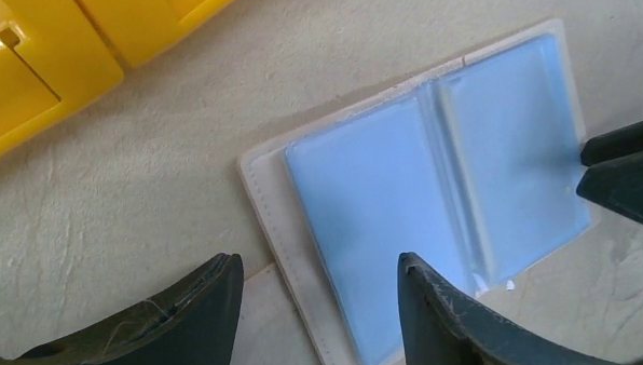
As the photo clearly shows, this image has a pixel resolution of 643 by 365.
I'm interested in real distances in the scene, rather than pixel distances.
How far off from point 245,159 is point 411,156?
6.7 cm

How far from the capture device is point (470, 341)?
0.08m

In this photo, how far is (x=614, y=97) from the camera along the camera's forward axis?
8.94 inches

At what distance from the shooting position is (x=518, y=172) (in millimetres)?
209

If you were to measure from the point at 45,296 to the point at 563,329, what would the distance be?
0.776 ft

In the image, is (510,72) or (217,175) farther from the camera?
(510,72)

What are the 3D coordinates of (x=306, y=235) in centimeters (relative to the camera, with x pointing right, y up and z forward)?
(-0.5, -2.0, 17.4)

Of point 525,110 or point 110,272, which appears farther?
point 525,110

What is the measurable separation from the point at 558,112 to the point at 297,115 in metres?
0.13

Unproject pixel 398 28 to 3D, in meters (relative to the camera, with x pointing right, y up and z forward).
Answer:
(0.030, 0.059, 0.177)

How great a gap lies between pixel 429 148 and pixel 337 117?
0.04 m

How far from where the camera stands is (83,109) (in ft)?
0.46

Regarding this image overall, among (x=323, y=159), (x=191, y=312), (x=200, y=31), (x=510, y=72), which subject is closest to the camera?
(x=191, y=312)

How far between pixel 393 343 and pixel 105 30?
15.9 cm

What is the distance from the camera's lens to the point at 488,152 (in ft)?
0.66

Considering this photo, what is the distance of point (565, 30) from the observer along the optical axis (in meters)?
0.21

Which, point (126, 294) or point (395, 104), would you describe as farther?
point (395, 104)

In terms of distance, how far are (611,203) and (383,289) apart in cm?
9.5

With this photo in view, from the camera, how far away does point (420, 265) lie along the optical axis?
0.13m

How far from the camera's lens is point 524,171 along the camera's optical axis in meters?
0.21

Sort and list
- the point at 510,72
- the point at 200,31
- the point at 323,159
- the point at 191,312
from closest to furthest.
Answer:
the point at 191,312, the point at 200,31, the point at 323,159, the point at 510,72

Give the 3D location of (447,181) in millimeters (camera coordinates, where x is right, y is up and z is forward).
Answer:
(53, 0, 195)

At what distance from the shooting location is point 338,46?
16.9 cm
